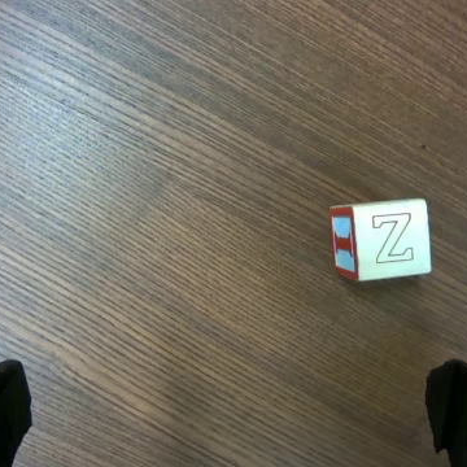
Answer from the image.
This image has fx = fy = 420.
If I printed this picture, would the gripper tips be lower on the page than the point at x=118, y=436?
No.
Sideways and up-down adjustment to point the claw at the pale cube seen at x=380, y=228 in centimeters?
Right 5.6 centimetres; up 0.2 centimetres.
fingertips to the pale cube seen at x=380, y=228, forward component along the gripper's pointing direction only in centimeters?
About 7.7 centimetres.
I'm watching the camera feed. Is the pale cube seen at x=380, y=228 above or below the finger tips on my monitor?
Above.
